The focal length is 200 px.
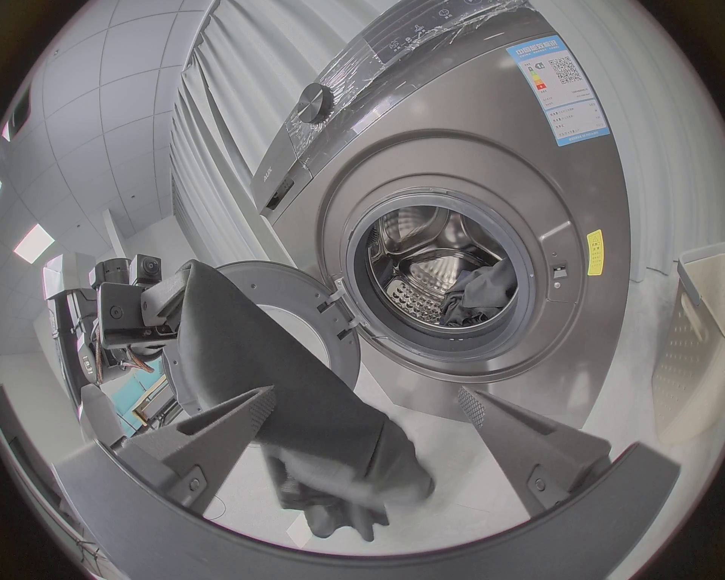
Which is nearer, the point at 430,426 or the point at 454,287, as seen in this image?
the point at 454,287

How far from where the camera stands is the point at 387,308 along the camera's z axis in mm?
465

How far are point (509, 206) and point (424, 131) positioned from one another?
0.130 metres

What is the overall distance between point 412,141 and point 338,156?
110mm

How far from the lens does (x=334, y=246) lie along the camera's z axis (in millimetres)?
383

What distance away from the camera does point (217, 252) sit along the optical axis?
1.954 meters

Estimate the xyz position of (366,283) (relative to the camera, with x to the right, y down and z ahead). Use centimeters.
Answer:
(0.7, -1.3, 42.6)

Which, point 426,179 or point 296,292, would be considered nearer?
point 426,179

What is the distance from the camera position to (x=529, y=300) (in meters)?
0.219

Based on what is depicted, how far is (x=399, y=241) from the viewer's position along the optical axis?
63.0 cm

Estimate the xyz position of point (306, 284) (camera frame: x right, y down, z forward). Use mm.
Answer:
(-117, -11, 393)

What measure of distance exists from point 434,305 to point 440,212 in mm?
292

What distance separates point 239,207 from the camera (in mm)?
1179

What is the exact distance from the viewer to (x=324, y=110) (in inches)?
7.96

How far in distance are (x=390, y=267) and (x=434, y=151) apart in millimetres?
482

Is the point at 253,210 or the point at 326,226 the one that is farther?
the point at 253,210

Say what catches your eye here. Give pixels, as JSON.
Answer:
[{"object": "cloth", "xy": [302, 408]}]

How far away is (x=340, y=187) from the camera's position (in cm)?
29.3
